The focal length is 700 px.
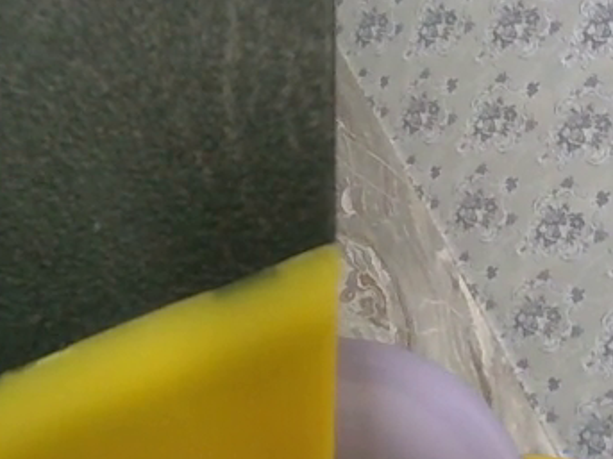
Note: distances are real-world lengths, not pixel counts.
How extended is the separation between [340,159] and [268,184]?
0.600 metres

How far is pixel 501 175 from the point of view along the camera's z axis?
64.9 cm

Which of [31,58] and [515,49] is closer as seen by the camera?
[31,58]

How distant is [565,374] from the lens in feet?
2.022

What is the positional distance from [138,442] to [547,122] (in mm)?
613

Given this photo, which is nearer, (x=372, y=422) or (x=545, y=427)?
(x=372, y=422)

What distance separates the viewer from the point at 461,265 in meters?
0.688

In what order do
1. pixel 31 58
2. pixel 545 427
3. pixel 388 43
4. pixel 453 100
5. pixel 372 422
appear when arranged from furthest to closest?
pixel 388 43
pixel 453 100
pixel 545 427
pixel 372 422
pixel 31 58

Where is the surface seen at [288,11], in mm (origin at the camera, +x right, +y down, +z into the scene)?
(-1, -16, 52)

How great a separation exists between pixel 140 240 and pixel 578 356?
0.618m

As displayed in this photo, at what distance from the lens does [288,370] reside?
2.12 inches

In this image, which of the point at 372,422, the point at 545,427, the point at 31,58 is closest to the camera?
the point at 31,58

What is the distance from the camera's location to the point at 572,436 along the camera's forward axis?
61.5 centimetres

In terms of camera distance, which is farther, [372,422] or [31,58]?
[372,422]

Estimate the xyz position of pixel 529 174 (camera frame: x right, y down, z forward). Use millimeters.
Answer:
(202, -50, 628)

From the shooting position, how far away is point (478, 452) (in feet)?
0.242

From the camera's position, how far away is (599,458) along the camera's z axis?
598 mm

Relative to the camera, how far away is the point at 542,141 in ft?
2.024

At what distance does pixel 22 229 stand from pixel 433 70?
0.680 m

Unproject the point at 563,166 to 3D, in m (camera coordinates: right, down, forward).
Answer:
(0.225, -0.055, 0.605)

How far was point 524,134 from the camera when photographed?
629 millimetres
